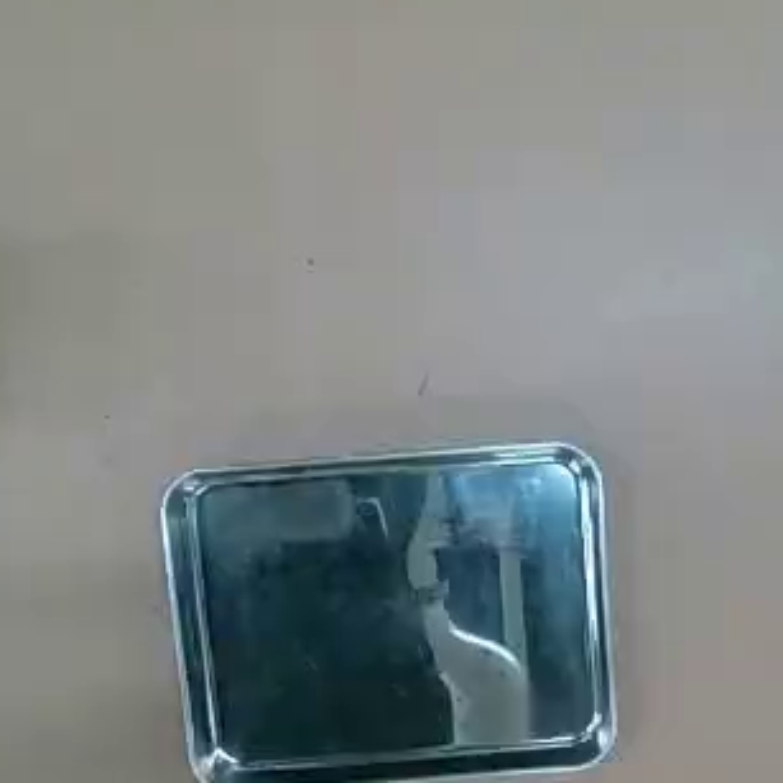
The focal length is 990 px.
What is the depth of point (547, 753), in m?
0.63
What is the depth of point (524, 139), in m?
0.59
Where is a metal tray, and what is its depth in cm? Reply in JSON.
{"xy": [391, 613], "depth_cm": 61.3}
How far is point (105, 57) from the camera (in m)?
0.57
